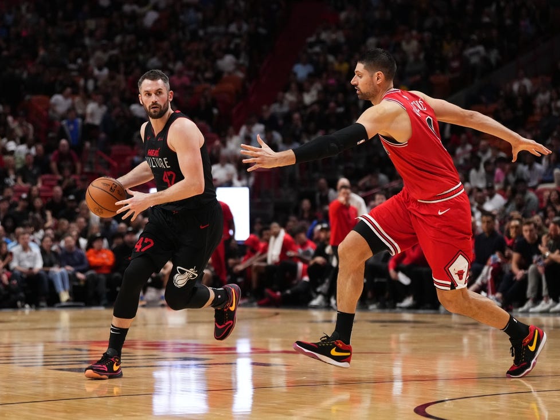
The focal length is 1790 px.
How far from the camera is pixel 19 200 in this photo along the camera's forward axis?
3476cm

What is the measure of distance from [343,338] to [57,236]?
859 inches

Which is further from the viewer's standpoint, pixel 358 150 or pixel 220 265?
pixel 358 150

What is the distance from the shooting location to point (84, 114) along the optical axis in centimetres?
4429

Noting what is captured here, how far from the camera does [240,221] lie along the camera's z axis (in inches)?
1508

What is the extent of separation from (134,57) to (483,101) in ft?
40.6

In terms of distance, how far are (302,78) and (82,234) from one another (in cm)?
1471

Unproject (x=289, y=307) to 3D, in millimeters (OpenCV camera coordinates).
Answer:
(167, 1682, 30797)

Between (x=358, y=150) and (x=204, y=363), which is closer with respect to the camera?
(x=204, y=363)

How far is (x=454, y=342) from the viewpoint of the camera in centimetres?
1684

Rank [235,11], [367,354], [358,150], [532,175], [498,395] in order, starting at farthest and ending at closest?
[235,11], [358,150], [532,175], [367,354], [498,395]

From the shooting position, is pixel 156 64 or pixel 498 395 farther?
pixel 156 64

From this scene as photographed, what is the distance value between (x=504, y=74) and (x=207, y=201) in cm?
3016

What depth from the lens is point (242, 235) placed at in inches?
1513

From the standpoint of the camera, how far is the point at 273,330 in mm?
20375

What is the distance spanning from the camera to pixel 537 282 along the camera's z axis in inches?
1020

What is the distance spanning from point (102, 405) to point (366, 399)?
1448mm

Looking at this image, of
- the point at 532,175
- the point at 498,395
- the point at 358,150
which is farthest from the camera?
the point at 358,150

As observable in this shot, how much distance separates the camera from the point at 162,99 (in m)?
11.9

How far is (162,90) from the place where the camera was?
11.9m

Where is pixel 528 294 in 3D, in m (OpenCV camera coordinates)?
(3.58, 1.21, 25.82)

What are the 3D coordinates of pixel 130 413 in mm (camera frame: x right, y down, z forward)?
(-718, 980, 8618)

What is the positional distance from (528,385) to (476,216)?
1982cm
